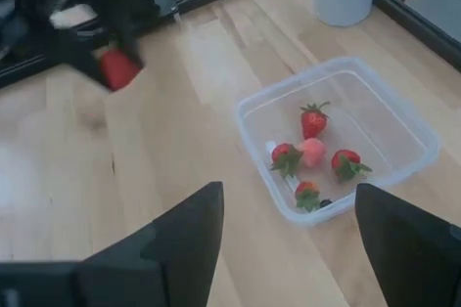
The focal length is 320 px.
I need the berry at the tupperware. Do I move it left or right in the picture?
A: right B: left
A
Is the berry down or up from the tupperware, going by the image?
A: down B: up
B
width of the berry less than 0.016 m?
A: Yes B: No
B
